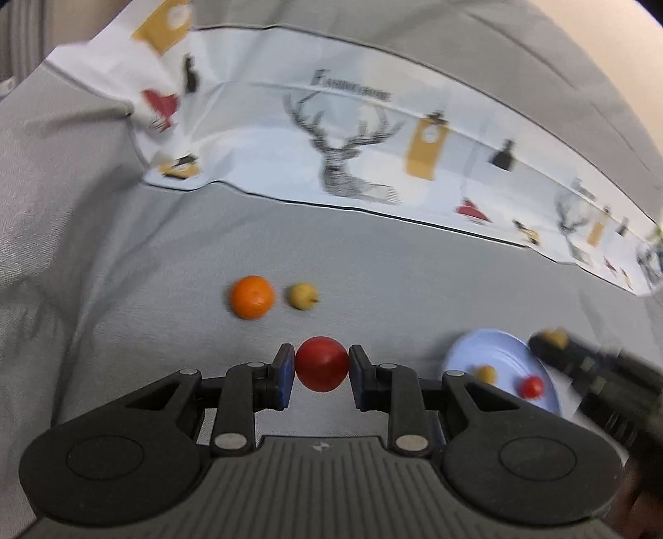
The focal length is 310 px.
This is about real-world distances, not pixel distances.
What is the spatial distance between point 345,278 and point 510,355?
23.0cm

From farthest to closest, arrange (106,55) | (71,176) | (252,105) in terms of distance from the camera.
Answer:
(252,105)
(106,55)
(71,176)

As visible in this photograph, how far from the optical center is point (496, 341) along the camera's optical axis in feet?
1.05

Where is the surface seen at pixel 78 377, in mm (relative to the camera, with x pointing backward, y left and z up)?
(-189, 207, -84)

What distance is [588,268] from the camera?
0.56 metres

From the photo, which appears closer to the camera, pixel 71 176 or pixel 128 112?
pixel 71 176

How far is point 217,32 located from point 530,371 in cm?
62.6

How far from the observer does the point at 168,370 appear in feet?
0.73

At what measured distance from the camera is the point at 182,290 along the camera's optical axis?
0.877 ft

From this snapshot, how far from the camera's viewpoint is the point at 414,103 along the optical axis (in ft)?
1.42

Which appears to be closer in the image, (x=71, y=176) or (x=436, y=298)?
(x=71, y=176)

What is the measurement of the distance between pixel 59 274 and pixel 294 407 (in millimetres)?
220

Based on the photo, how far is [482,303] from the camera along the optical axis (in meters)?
0.38

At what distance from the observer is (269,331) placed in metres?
0.28

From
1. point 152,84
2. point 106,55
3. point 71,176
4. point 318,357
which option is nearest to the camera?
point 318,357

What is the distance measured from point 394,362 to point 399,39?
452 mm

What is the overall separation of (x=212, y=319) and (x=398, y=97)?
0.43 m

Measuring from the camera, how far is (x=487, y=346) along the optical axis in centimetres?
32.0

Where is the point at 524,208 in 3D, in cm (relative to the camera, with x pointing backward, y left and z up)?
(-56.5, -44.5, 15.3)

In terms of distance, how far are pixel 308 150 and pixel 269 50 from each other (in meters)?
0.17

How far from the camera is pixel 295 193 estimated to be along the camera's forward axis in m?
0.40

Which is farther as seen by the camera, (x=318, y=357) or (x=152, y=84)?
(x=152, y=84)

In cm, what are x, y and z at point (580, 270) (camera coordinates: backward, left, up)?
(-52.9, -59.2, 1.6)
